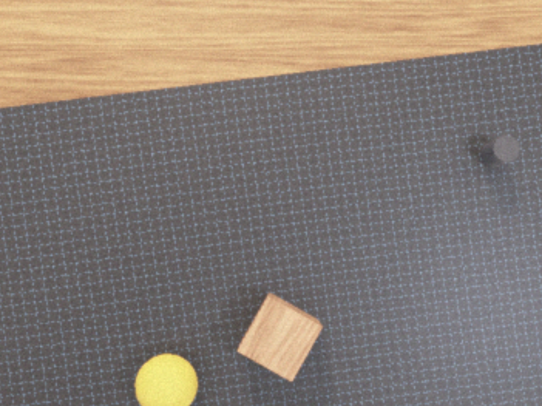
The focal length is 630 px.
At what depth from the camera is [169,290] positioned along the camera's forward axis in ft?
1.538

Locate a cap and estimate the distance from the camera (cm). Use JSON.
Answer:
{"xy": [499, 152], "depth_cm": 44.3}

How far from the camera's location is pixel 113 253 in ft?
1.547

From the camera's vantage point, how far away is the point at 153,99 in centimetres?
48.0

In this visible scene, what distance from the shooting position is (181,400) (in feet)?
1.398

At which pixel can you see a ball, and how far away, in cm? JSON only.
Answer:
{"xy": [165, 385], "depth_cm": 42.2}

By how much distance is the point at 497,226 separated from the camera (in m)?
0.469

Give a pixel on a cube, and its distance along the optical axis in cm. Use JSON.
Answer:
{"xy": [280, 337], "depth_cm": 42.3}
